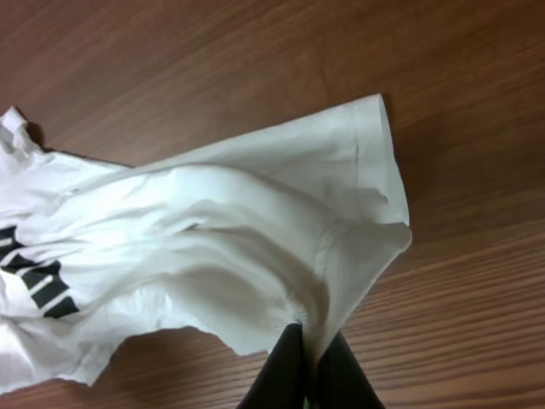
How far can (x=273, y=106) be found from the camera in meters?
0.370

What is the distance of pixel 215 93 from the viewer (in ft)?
1.284

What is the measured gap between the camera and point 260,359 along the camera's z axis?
0.414 metres

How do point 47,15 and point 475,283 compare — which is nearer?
point 475,283

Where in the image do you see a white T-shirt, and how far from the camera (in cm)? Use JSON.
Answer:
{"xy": [206, 242], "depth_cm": 40.1}

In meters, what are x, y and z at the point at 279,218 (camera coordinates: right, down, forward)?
(0.008, 0.013, 0.370)

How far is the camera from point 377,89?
0.330 m

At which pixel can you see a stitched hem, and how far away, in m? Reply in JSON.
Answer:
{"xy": [385, 154], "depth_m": 0.332}

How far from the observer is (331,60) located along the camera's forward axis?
1.122 feet

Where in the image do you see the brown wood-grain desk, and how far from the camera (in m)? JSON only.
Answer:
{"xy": [529, 129], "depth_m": 0.287}

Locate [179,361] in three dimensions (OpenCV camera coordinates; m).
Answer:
(-0.104, 0.179, 0.458)

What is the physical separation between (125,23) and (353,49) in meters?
0.247

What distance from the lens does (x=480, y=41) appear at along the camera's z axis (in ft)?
0.959

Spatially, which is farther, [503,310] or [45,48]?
[45,48]

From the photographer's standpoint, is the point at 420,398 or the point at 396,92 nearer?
the point at 396,92

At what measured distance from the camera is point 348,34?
33.3 cm

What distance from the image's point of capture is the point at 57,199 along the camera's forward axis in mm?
490

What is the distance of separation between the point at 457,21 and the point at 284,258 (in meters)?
0.254

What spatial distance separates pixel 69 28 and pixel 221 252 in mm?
306

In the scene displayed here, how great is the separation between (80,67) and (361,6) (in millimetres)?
318
